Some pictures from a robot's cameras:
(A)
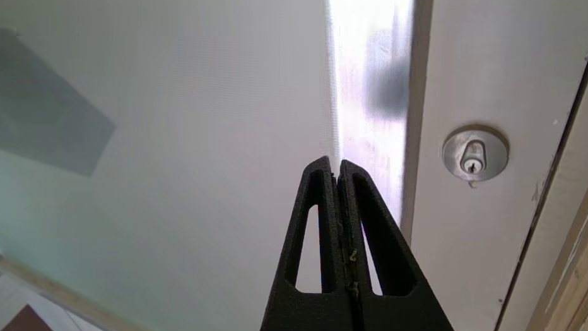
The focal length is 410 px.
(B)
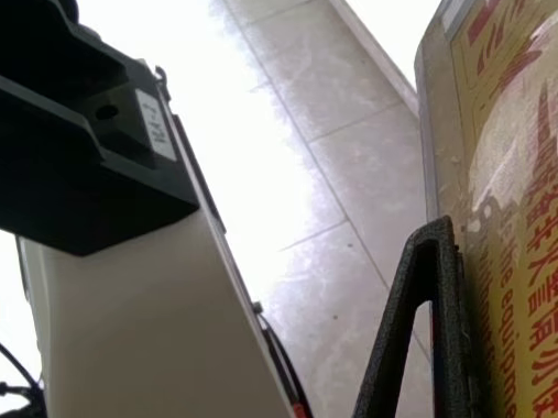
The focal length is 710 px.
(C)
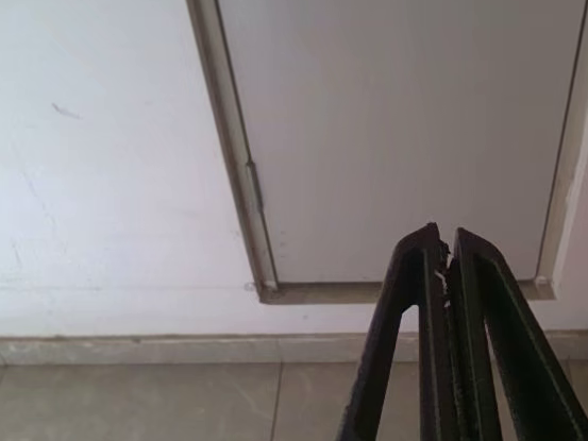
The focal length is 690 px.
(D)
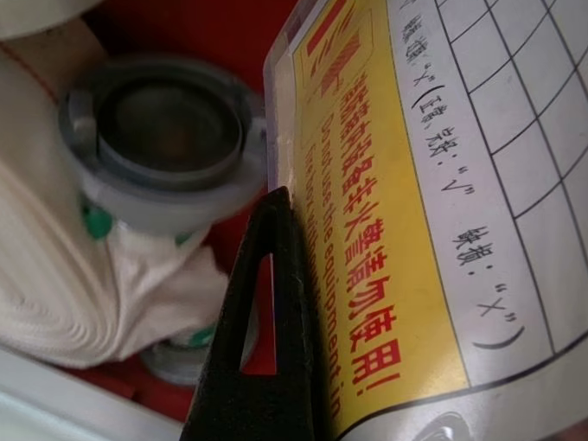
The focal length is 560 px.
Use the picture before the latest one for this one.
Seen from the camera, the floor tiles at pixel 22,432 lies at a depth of 1402 millimeters.
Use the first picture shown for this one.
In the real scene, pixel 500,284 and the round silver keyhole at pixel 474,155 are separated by 153 millimeters, point to point.
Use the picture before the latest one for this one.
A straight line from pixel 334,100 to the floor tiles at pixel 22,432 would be 912 millimeters long.
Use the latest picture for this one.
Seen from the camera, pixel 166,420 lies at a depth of 379 millimeters.
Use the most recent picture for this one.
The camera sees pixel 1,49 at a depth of 238 millimeters.
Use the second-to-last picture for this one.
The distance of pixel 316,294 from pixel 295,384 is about 204 millimeters.
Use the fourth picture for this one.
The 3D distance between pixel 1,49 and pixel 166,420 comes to 259 millimeters.
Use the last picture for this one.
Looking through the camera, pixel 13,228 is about 276 millimeters away.
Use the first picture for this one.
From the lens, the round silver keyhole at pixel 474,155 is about 314 millimeters away.
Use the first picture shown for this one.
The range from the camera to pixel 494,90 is 287 millimeters.
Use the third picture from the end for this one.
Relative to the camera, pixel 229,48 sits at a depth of 2307 millimeters.
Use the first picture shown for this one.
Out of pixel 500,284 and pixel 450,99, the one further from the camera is pixel 500,284.
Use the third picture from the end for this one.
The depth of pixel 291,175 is 1872 millimeters.
